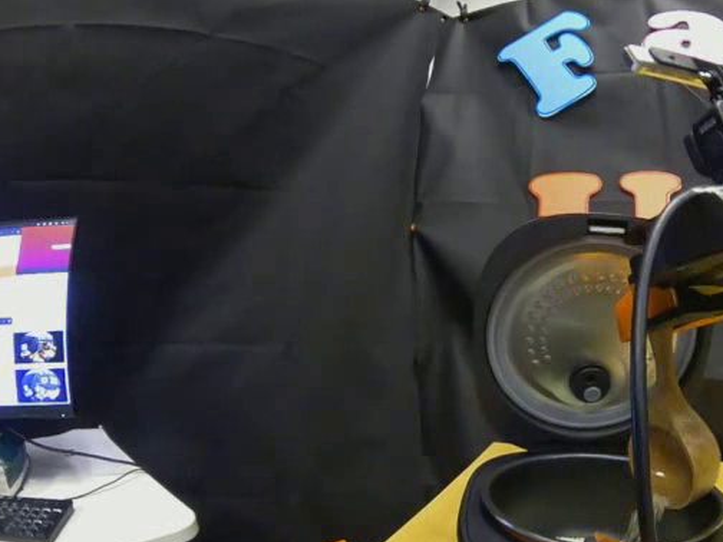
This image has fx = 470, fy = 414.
Need to know the nearer one: pixel (568,420) or pixel (611,113). Answer in JSON. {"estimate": "pixel (568,420)"}
Which sits further from the lens, pixel (600,363) or pixel (211,336)? Answer in JSON. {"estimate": "pixel (211,336)"}
Find the depth of pixel (190,171). I need it in cm. Answer in JSON. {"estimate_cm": 79.4}
How far off is pixel (509,353) from whoever took this picture in cm? Answer in JSON. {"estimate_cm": 38.0}
Where along the depth axis is pixel (98,280), counting from the camera in cm? Answer in JSON. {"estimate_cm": 72.8}
Give the 3D distance separating pixel (568,420) and pixel (211,336). I need it in cm. Answer in JSON. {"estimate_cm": 66.9}
Between pixel (600,363) and pixel (190,171), how far is it in cm? Answer in JSON. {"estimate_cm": 75.9}
